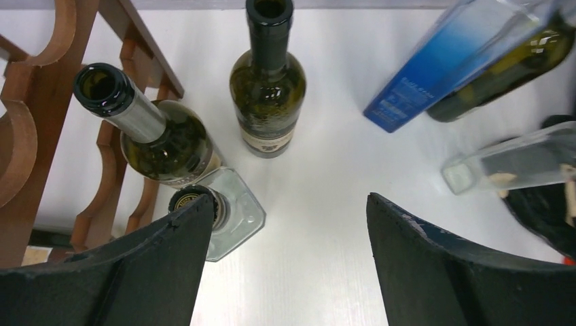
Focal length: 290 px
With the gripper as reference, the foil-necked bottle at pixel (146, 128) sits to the left.
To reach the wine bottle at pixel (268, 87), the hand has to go left.
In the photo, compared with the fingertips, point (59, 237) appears lower.
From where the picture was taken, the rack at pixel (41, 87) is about 19.3 centimetres away.
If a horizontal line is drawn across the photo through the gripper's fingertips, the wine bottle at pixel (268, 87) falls above it.
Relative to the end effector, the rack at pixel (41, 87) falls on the left.
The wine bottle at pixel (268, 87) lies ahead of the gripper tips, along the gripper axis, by 13.1 centimetres.
